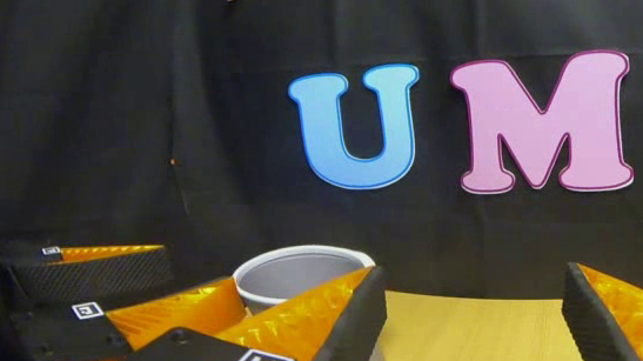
(1) Quick one: the point at x=576, y=139 nearer the lens than the point at x=273, y=187?
Solution: Yes
(2) Quick one: the point at x=489, y=165 nearer the lens than the point at x=400, y=181?
Solution: Yes
(3) Quick one: the point at x=641, y=269 nearer the lens than the point at x=246, y=181?
Solution: Yes
